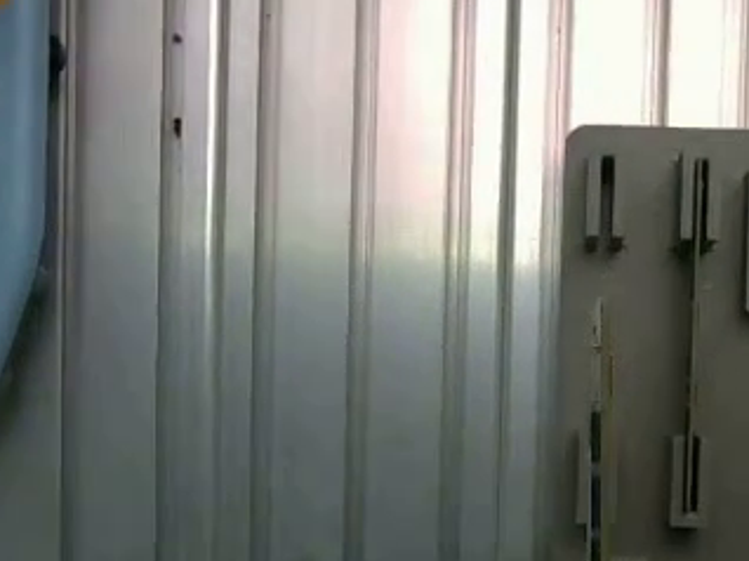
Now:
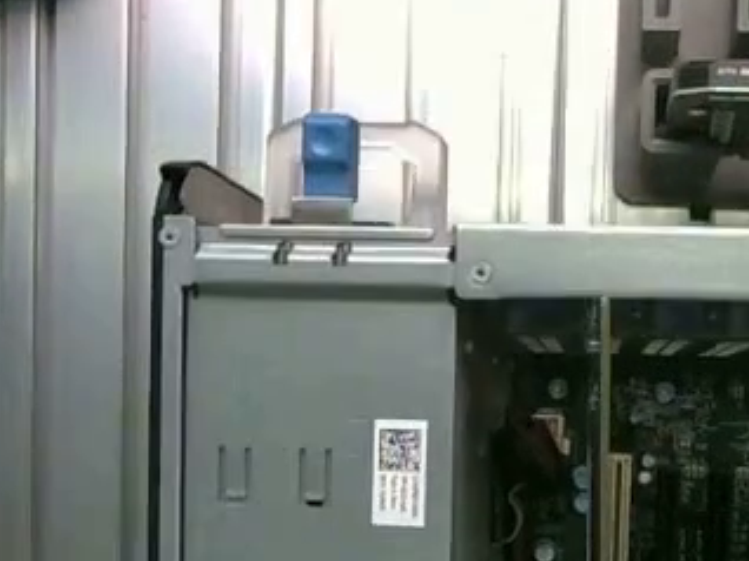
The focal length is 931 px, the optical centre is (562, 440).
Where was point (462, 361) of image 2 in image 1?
out of view
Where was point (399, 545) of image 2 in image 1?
out of view
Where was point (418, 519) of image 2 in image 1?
out of view
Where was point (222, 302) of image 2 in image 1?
out of view
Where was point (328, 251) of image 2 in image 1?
out of view
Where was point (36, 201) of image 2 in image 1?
out of view
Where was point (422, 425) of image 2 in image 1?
out of view
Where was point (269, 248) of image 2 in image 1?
out of view
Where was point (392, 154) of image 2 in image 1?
out of view
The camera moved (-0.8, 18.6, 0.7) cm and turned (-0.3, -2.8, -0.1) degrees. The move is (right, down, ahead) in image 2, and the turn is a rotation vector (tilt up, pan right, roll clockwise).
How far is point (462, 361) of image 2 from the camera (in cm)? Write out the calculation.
Match in image 1: out of view, so can't triangulate
Depth by eye ~ 23.3 cm
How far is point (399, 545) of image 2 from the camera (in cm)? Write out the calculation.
Match in image 1: out of view, so can't triangulate
Depth by eye ~ 22.6 cm
